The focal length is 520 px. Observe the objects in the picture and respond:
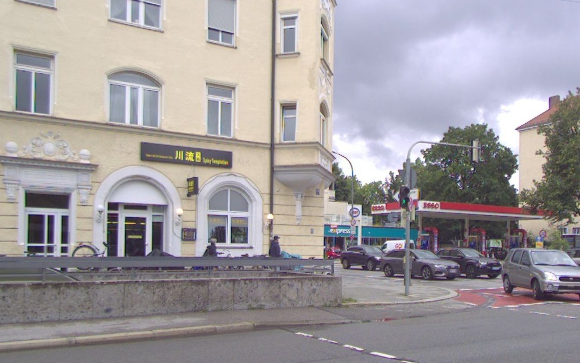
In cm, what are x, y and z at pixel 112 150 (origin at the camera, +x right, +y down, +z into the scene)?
(-619, -100, 1859)

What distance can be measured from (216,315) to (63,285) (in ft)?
9.47

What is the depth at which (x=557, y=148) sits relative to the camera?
3909 cm

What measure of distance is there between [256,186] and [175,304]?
10.7 m

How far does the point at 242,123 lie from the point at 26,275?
12.3 metres

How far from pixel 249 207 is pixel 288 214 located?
1.72 meters

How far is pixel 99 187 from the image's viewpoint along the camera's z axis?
1825 centimetres

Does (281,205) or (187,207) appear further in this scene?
(281,205)

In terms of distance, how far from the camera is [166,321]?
9403 mm

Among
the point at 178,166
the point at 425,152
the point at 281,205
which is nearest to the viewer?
the point at 178,166

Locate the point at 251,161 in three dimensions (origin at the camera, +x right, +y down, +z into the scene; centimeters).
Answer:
(-154, -76, 2117)

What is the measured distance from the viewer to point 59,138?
701 inches

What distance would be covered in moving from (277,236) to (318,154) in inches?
149

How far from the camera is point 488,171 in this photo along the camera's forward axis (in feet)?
249

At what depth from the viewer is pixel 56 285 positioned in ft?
31.6

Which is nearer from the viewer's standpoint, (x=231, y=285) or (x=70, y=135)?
(x=231, y=285)

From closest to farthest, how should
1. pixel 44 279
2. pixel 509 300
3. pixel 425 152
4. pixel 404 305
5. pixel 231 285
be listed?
pixel 44 279 → pixel 231 285 → pixel 404 305 → pixel 509 300 → pixel 425 152

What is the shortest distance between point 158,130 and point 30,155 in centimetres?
432

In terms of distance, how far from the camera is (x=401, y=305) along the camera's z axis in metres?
12.4

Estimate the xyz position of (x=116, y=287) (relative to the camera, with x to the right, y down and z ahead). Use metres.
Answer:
(-3.42, 2.01, 10.26)

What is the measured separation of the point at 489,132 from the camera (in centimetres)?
7452

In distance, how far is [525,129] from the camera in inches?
2653

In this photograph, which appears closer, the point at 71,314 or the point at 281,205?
the point at 71,314
